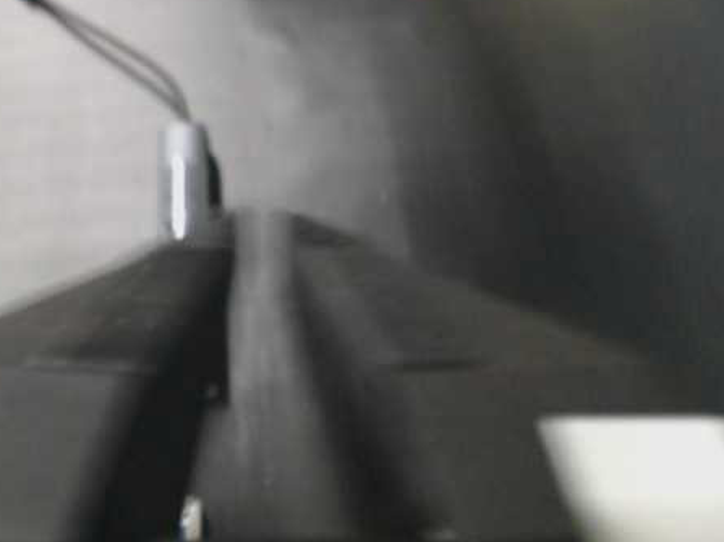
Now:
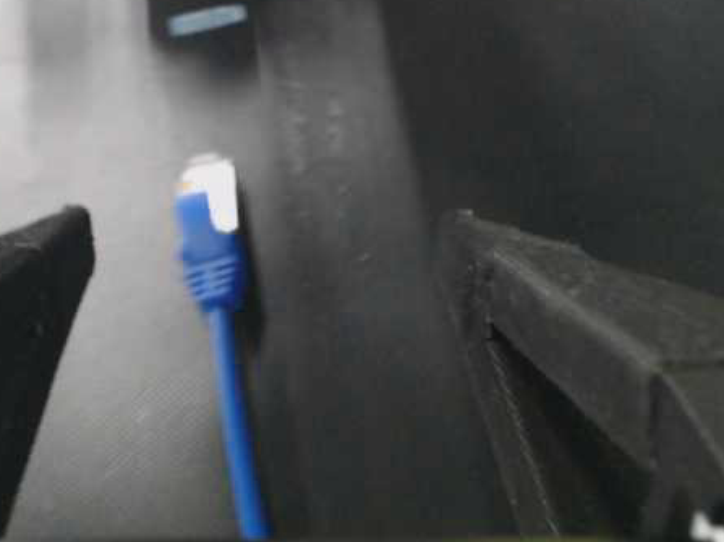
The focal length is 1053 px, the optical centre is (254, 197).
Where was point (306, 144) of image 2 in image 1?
[253, 491]
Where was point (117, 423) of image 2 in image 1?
out of view
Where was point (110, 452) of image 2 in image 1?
out of view
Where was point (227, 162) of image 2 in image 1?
[201, 499]
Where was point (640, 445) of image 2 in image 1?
on the gripper
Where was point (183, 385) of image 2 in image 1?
out of view
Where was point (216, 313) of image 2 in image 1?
out of view
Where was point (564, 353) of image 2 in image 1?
on the gripper
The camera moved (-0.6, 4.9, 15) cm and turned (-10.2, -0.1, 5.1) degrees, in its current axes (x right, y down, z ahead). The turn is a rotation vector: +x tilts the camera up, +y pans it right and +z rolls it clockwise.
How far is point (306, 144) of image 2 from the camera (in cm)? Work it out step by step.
Same point in image 1: (253, 491)
Lens distortion: small
Corrected for the turn = (253, 491) rotated by (10.2, 0.1, -5.1) degrees = (272, 296)
Parallax in y = 296 - 144 = 152 px
Pixels from centre = 296 - 197 = 99 px
Depth = (focal length * move down - pixels from centre * move ahead) / parallax = (1053 * 4.9 - 99 * 15) / 152 = (5159.7 - 1485) / 152 = 3674.7 / 152 = 24.2 cm
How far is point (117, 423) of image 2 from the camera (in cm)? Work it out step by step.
Same point in image 1: out of view, so can't triangulate
Depth by eye ≈ 21.0 cm
